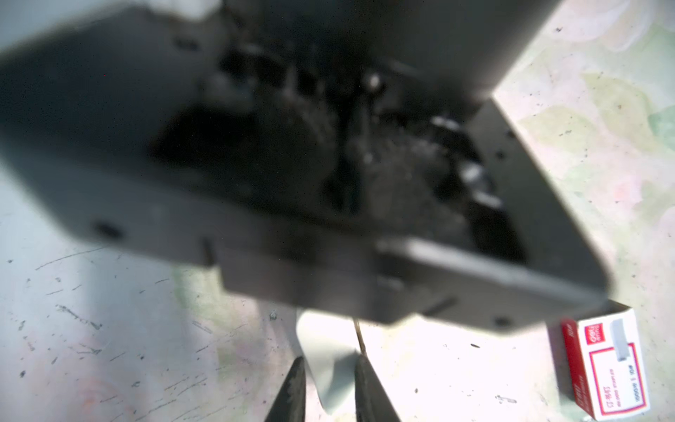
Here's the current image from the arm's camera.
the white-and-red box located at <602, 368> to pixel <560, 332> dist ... 2.0 centimeters
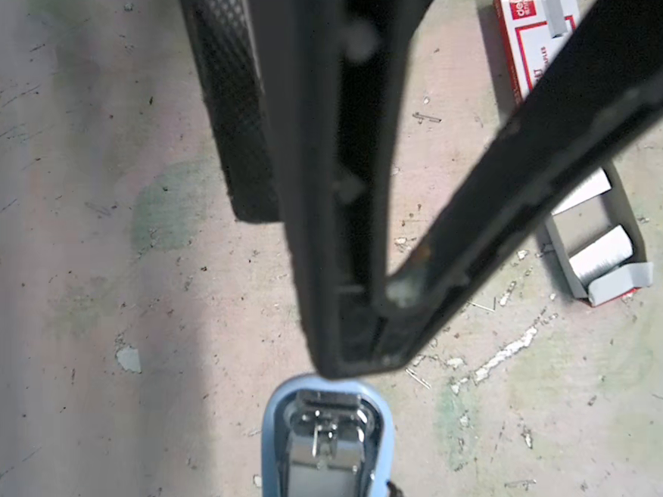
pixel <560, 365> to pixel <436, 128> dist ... 10.7 centimeters
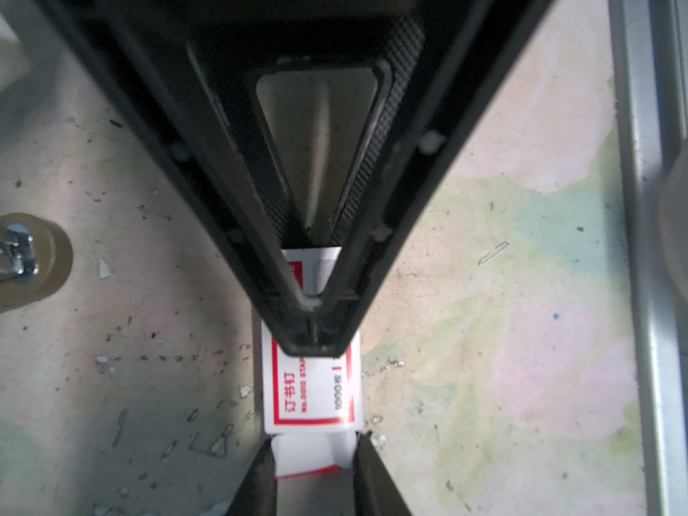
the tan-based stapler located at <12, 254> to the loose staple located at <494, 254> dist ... 15.9 centimeters
